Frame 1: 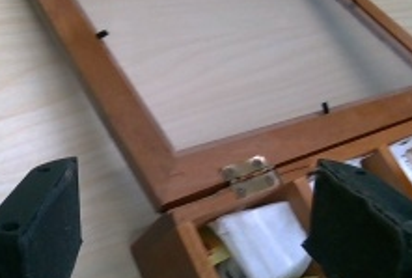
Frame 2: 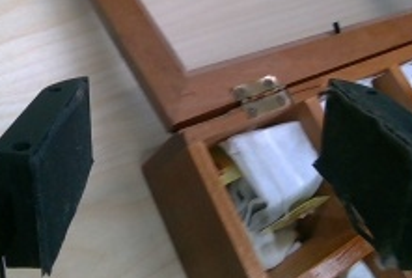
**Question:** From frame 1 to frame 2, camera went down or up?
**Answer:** down

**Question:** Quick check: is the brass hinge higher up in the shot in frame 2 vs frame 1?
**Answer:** yes

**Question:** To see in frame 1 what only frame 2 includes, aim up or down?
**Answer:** down

